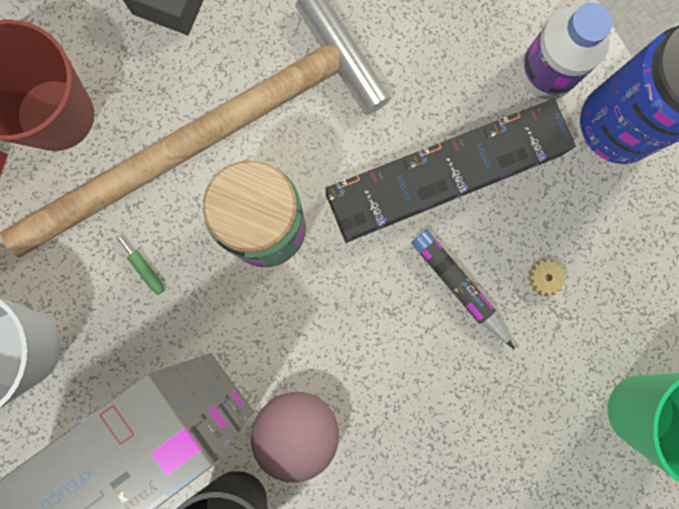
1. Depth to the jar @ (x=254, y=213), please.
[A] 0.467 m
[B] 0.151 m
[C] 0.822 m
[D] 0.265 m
A
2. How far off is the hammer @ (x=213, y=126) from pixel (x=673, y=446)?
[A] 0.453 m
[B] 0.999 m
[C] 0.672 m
A
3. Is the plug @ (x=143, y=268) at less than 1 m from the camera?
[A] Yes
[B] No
A
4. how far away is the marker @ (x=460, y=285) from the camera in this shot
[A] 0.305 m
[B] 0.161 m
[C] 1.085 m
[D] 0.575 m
D
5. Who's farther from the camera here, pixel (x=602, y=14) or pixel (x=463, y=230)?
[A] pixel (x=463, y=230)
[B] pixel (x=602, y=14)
A
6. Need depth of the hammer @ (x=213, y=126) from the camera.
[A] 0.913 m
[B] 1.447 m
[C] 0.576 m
C
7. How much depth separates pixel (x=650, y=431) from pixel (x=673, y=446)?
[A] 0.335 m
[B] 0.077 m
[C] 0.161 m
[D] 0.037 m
B
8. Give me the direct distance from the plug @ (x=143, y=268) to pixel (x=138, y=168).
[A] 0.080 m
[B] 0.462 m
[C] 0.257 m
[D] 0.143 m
A
